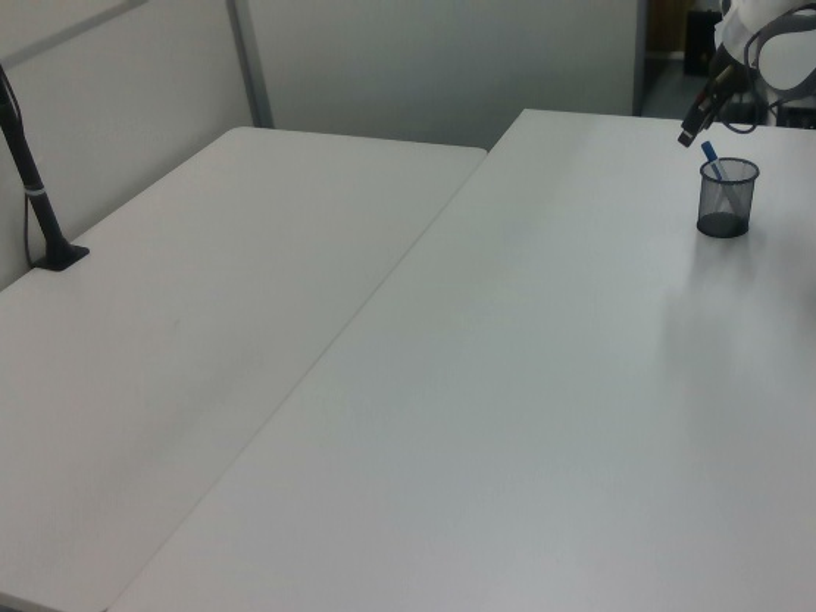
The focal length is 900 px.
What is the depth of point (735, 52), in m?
1.227
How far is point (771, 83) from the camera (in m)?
1.113
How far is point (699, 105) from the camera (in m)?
1.293
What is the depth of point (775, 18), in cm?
116.5
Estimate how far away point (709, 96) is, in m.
1.300
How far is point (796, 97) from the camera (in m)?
1.119
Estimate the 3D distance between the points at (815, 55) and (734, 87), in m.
0.220
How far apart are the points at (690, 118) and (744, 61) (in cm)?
11.8
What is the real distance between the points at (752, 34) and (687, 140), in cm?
21.1
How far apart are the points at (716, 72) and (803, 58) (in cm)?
21.9
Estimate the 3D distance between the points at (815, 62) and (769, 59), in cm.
5.5
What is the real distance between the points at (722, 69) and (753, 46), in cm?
6.6
